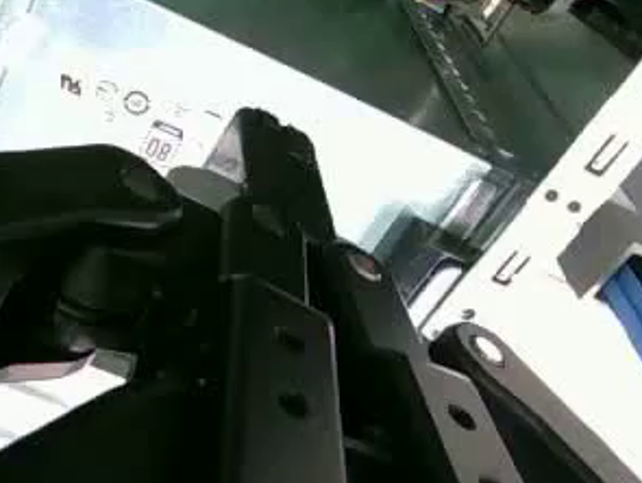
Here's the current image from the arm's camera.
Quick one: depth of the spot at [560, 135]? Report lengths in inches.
approximately 9.5 inches

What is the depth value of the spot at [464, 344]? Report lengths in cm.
approximately 11.9 centimetres

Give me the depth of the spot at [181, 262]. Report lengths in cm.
approximately 11.1 centimetres

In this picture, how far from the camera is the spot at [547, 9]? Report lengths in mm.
approximately 209 millimetres

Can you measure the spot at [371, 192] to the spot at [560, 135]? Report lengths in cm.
approximately 5.4 centimetres

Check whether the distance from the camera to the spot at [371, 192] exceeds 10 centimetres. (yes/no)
yes

